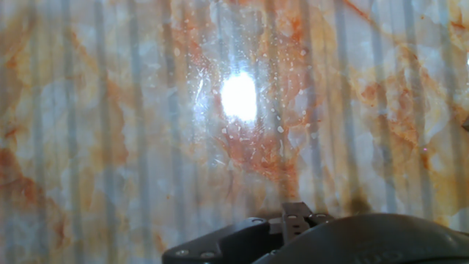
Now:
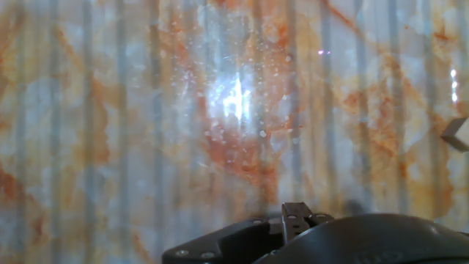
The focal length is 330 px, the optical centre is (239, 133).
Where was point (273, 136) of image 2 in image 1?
[291, 132]
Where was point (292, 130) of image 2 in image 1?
[309, 124]
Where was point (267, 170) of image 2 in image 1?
[286, 166]
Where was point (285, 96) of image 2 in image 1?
[301, 90]
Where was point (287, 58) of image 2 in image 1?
[302, 52]
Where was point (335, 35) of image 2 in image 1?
[350, 27]
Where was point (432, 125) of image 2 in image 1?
[453, 114]
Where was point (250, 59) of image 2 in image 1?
[265, 55]
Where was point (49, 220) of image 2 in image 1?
[70, 222]
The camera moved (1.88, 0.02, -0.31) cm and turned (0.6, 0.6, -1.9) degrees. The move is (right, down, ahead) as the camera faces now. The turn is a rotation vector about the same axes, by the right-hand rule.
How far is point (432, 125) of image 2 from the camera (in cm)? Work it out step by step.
Same point in image 1: (453, 114)
Lens distortion: small
Corrected for the turn = (453, 114) rotated by (-0.6, -0.6, 1.9) degrees = (448, 125)
Shift in x = 448 - 432 = 16 px
Pixels from centre = 448 - 239 = 209 px
Depth = (focal length * move right - pixels from centre * move ahead) / shift = (330 * 1.88 - 209 * (-0.31)) / 16 = (620.4 - (-64.79)) / 16 = 685.19 / 16 = 42.8 cm
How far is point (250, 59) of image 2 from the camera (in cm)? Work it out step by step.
Same point in image 1: (265, 55)
Lens distortion: small
Corrected for the turn = (265, 55) rotated by (-0.6, -0.6, 1.9) degrees = (264, 60)
Shift in x = 264 - 250 = 14 px
Pixels from centre = 264 - 239 = 25 px
Depth = (focal length * move right - pixels from centre * move ahead) / shift = (330 * 1.88 - 25 * (-0.31)) / 14 = (620.4 - (-7.75)) / 14 = 628.15 / 14 = 44.9 cm
